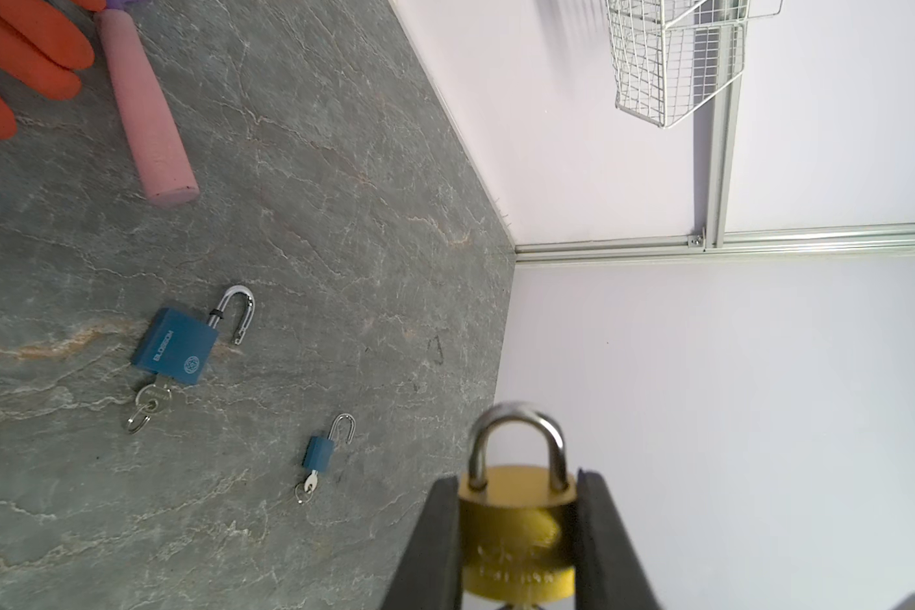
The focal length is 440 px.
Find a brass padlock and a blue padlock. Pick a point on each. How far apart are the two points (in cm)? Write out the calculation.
Brass padlock: pixel (519, 502), depth ~ 8.1 cm
Blue padlock: pixel (177, 343), depth ~ 27.0 cm
Gap across the image ~ 20.6 cm
Depth gap = 27.0 - 8.1 = 18.9 cm
Total distance = sqrt(gap across the image**2 + depth gap**2) = sqrt(20.6**2 + 18.9**2) = 28.0 cm
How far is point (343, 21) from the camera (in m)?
0.444
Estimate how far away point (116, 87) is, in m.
0.242
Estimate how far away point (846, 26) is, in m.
0.491
